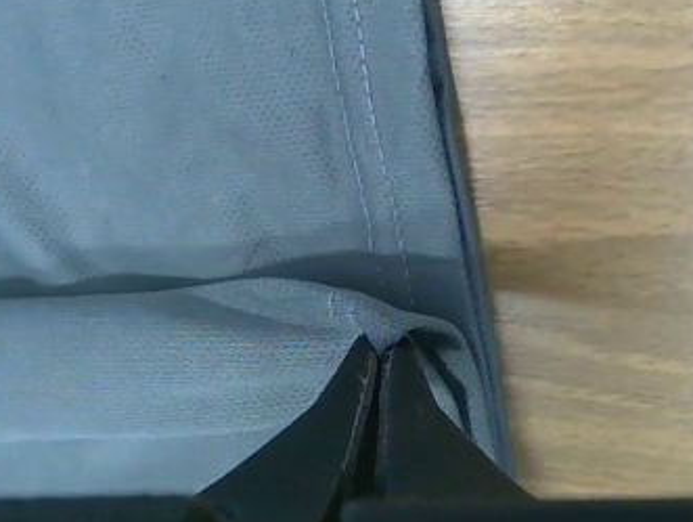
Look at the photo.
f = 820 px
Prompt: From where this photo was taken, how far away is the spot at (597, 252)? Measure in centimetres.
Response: ~15.2 cm.

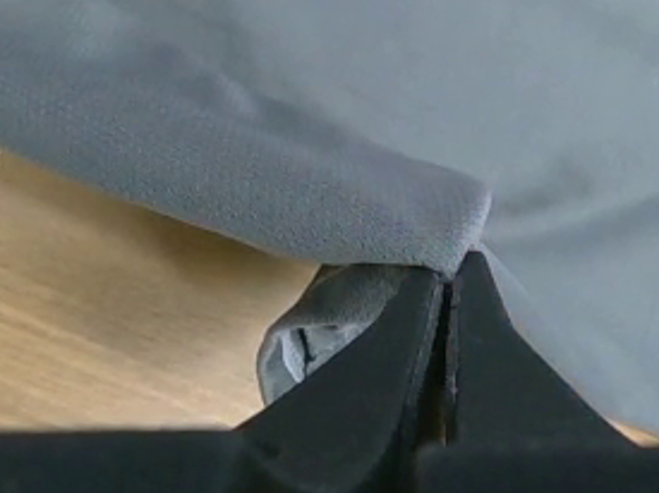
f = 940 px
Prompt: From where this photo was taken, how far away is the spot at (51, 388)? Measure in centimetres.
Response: ~26.4 cm.

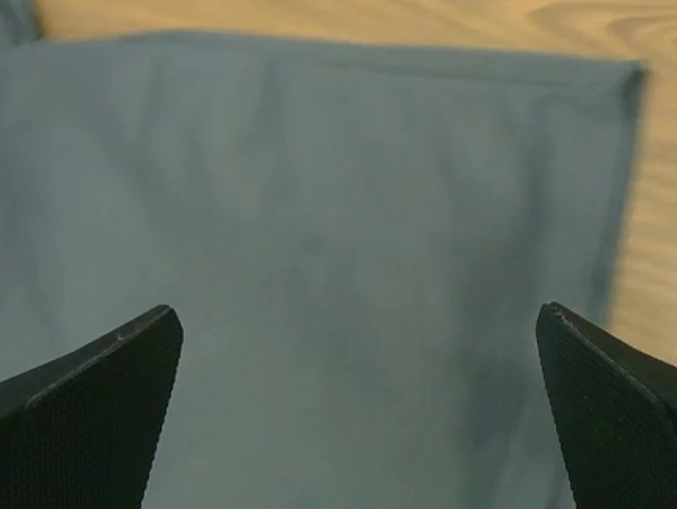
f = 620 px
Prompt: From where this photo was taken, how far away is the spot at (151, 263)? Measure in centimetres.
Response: ~35.0 cm.

